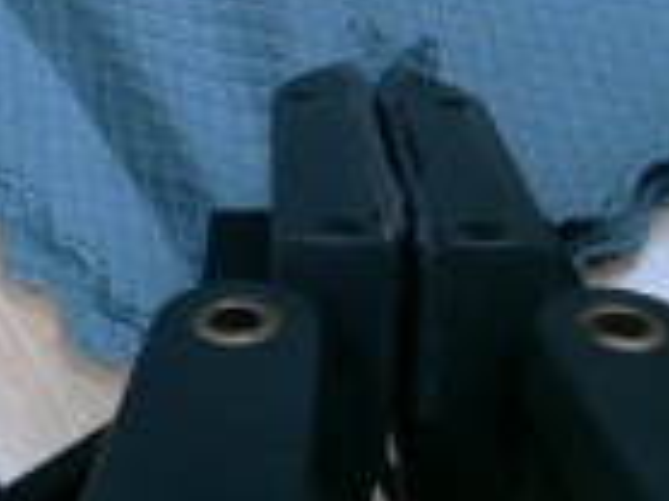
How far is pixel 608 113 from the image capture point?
4.70 inches

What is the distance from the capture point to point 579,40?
0.410ft

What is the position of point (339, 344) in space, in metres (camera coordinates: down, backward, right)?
(0.006, -0.076, 0.000)

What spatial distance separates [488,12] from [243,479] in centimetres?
8.6

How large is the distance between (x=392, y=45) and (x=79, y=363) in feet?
0.172

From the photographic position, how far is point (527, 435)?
76mm

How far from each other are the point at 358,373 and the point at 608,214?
0.046 m

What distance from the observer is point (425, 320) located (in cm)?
7.6

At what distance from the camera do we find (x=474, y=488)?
0.261 ft

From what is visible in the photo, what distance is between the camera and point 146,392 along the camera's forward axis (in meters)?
0.063

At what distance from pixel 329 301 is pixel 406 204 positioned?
0.040ft

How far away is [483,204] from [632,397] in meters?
0.019

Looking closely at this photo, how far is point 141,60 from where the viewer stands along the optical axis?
12.1 cm

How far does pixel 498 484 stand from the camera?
0.260ft

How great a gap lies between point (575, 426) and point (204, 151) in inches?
2.43

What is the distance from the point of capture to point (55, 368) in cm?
12.0

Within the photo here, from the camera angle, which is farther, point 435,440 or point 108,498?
point 435,440

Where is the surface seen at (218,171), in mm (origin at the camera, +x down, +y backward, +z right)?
(-9, -113, -13)

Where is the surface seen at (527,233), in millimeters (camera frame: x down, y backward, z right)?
(-1, -75, 13)
